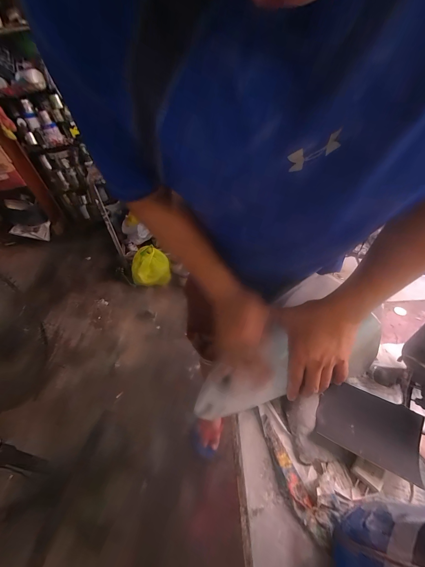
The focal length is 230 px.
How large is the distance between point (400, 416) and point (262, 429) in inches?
8.65

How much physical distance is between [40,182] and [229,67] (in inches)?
86.31

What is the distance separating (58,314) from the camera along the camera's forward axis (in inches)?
59.26

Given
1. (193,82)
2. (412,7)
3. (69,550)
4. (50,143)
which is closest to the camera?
(412,7)

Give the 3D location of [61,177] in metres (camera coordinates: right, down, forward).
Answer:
(-1.184, -0.834, 1.807)

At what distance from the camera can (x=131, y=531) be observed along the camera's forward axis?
80.8 centimetres

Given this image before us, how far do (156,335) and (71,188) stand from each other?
4.785 feet

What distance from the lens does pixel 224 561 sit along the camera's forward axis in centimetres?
76.4

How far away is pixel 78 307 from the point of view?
1523mm

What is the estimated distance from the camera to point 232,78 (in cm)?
16.1

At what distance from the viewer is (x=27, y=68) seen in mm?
1362

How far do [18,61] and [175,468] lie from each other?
2350 millimetres

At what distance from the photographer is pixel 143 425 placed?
1.053m

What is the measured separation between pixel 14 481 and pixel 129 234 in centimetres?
138.2

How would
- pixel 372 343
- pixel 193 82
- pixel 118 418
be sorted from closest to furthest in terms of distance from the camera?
pixel 193 82 → pixel 372 343 → pixel 118 418

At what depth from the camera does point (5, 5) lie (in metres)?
1.242

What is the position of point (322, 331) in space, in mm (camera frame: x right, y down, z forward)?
(164, 71, 343)

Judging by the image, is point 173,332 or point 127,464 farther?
point 173,332

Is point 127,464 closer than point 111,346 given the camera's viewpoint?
Yes

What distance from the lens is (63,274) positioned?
5.798 feet

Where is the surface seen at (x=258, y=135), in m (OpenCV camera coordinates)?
(0.036, -0.117, 0.182)

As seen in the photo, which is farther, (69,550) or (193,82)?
(69,550)

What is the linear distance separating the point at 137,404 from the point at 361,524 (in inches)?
40.47
